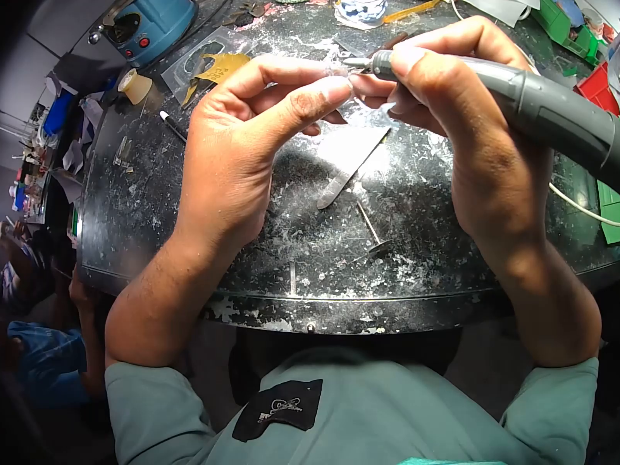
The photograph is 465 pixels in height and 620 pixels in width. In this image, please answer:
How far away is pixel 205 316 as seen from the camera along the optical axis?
0.222 m

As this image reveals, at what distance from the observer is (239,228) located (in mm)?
130

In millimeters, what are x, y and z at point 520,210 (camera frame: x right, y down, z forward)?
(88, -9, 71)

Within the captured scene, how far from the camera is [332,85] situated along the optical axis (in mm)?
107

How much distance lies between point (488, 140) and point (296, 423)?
253mm

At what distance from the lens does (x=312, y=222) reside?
0.676 ft

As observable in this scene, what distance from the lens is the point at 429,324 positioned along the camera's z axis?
183 mm

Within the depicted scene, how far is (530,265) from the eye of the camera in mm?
86

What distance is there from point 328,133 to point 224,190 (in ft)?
0.442

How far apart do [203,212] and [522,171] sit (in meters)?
0.151

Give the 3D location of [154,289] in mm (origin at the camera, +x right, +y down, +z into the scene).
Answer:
(-116, 42, 145)

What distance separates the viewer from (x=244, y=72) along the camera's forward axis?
0.363ft

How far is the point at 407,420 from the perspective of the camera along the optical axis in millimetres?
175

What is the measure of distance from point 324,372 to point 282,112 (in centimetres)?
30.6

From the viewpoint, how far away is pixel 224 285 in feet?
0.720

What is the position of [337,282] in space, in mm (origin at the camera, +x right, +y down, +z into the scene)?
(23, 43, 201)
